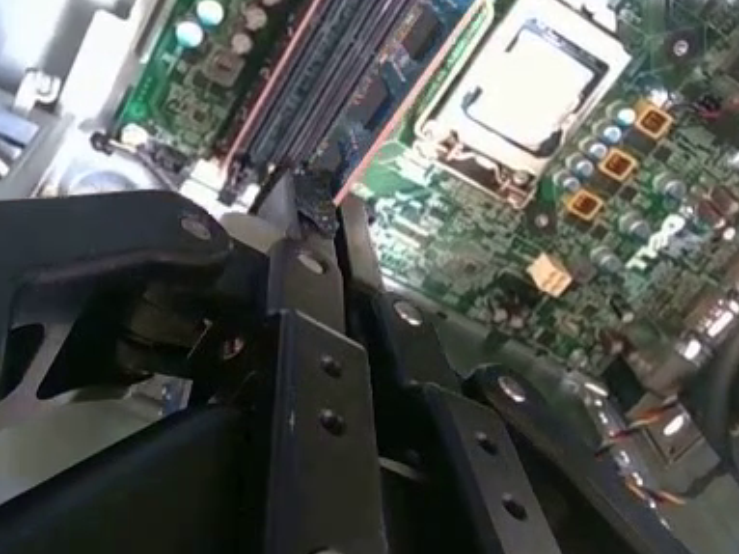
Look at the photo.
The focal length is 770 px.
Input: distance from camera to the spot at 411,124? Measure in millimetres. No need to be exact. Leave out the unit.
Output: 271
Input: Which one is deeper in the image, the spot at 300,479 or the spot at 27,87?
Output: spot at 27,87
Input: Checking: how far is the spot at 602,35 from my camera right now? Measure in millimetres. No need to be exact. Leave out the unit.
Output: 260
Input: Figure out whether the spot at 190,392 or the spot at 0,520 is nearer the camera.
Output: spot at 0,520
